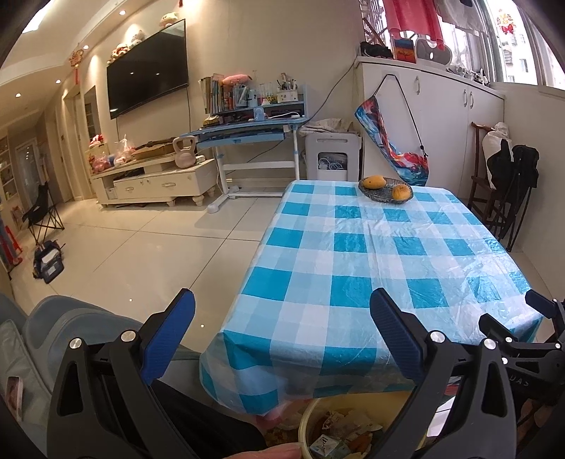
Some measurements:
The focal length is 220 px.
Input: Which has more distance from the camera: the spot at (x=360, y=400) or the spot at (x=199, y=209)? Tell me briefly.
Output: The spot at (x=199, y=209) is the more distant one.
Input: Estimate the distance between the camera and the spot at (x=268, y=146). Answer in cm. Tell me briefly.
Output: The depth is 159.1 cm.
Input: Find the distance between the spot at (x=300, y=389) and the spot at (x=397, y=118). Answer in cm. Tell me briefly.
Output: About 142.9 cm, straight-line.
Input: what is distance of the spot at (x=242, y=365) to the camera
Answer in cm. Tell me briefly.
Output: Approximately 21.7 cm.
Input: How far are the spot at (x=250, y=148) and the spot at (x=199, y=209) from each other? Answer in cm. Tell me briefly.
Output: Around 62.1 cm.
